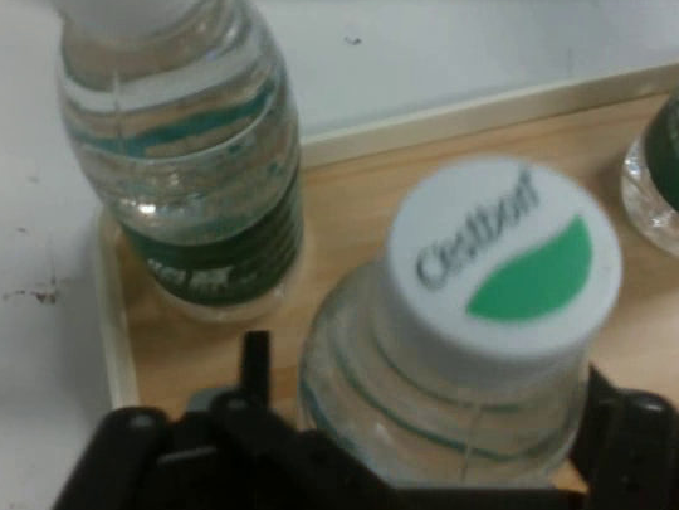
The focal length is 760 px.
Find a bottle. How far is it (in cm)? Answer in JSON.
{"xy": [177, 100], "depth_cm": 16.5}
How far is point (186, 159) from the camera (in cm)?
18.1
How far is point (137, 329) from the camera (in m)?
0.30
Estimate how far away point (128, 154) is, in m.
0.18
